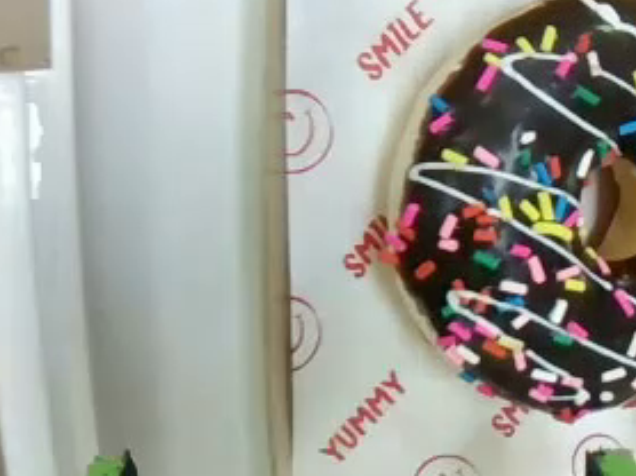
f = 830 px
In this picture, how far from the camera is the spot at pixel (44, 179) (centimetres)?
Approx. 14.4 cm.
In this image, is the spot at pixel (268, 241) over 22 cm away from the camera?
Nope.
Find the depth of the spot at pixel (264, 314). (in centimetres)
Approx. 17.4 cm.
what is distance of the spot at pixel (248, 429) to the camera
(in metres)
Approx. 0.182 m.
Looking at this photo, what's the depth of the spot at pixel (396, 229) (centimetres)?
Approx. 16.3 cm.
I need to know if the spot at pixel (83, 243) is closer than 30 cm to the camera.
Yep.
